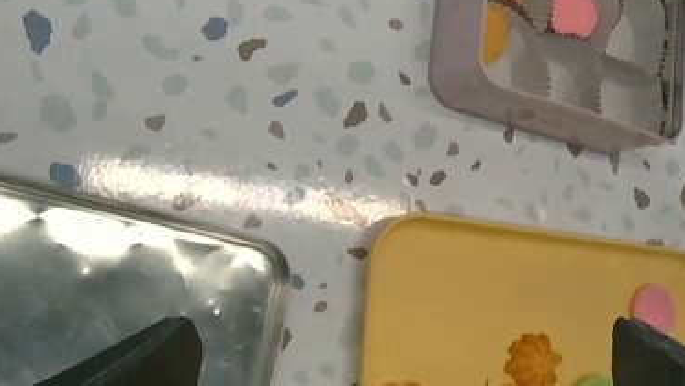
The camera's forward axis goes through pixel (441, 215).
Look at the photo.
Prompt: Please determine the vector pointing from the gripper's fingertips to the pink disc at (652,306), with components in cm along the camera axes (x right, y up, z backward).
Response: (17.1, -4.5, -40.1)

